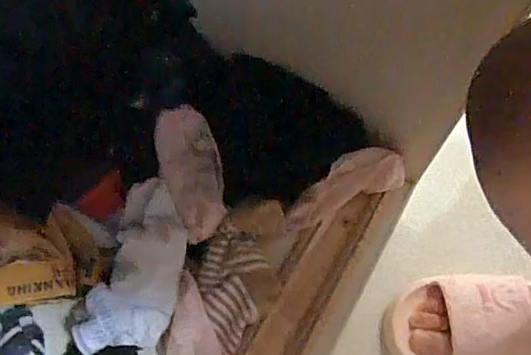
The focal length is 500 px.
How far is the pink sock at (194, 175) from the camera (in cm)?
48.7
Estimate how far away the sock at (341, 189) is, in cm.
48.6
